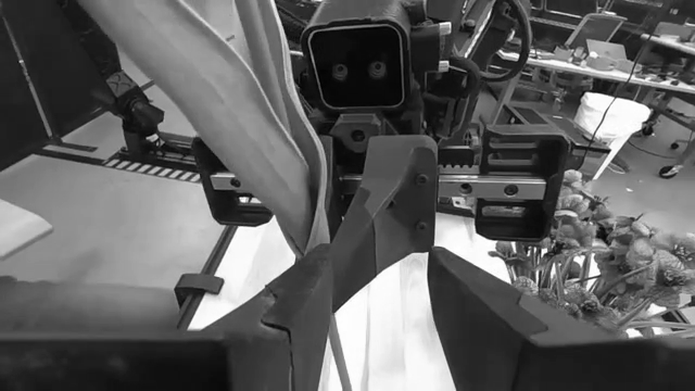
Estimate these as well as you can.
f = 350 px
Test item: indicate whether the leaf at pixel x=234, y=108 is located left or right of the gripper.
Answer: left
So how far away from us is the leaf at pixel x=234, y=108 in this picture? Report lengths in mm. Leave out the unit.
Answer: 91
